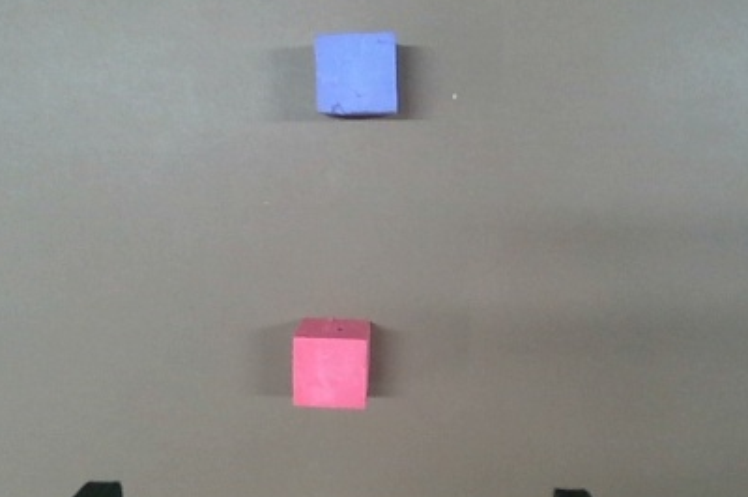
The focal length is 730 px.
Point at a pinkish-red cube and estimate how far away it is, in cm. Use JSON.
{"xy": [331, 365], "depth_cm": 59.0}
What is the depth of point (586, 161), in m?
0.615
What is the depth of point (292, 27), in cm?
60.2
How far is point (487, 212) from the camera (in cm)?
62.4
